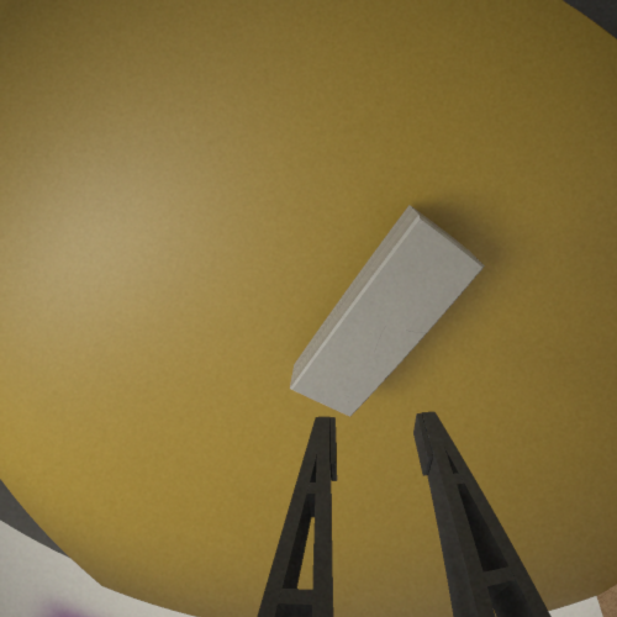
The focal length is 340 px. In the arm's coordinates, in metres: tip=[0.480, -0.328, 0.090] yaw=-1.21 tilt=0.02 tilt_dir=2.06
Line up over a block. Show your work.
Block: pixel (384, 312)
Spot straight below the gripper: (367, 346)
Gap right in the picture: about 0.007 m
Gap up in the picture: about 0.015 m
Picture right, in the arm's axes = (cos(yaw), sin(yaw)) = (cos(-1.21), sin(-1.21)) = (0.353, -0.936)
Picture up, in the arm's axes = (-sin(yaw), cos(yaw)) = (0.936, 0.353)
Move = gap right * picture right + gap up * picture up = 0.007 * (0.353, -0.936) + 0.015 * (0.936, 0.353) = (0.017, -0.001) m
Target = tip + move = (0.480, -0.328) + (0.017, -0.001) = (0.497, -0.329) m
Distance to move = sqrt(0.017^2 + (-0.001)^2) = 0.017 m
Already lined up (within 0.02 m)? 0.017 < 0.02, so yes
